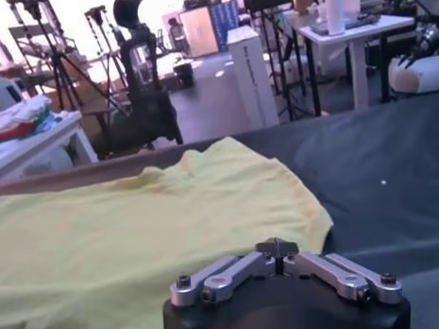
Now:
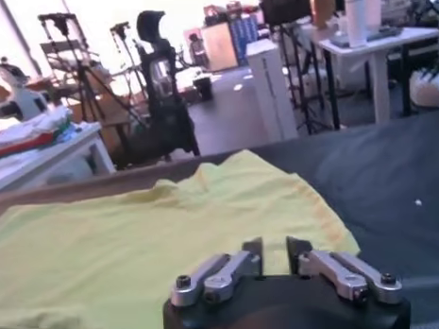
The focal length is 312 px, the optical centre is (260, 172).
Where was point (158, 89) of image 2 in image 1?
[137, 76]
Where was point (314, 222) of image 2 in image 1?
[292, 201]
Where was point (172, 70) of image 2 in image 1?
[152, 56]
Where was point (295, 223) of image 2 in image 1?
[275, 203]
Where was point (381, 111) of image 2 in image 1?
[360, 97]
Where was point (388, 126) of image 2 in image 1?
[363, 112]
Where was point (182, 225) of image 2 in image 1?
[170, 209]
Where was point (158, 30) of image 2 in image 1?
[136, 15]
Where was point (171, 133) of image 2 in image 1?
[153, 121]
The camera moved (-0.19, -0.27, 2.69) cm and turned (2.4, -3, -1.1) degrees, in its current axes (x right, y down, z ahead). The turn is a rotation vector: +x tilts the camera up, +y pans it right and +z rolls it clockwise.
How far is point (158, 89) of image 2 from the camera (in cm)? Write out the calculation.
Same point in image 1: (137, 76)
Lens distortion: small
Corrected for the turn = (137, 76) rotated by (-2.4, 3, 1.1) degrees = (159, 90)
Parallax in x = 159 - 158 = 1 px, too small to triangulate
Depth by eye: about 182.6 cm
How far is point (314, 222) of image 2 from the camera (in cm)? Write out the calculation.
Same point in image 1: (292, 201)
Lens distortion: small
Corrected for the turn = (292, 201) rotated by (-2.4, 3, 1.1) degrees = (308, 215)
Parallax in y = 215 - 222 = -7 px, too small to triangulate
Depth by eye: about 34.7 cm
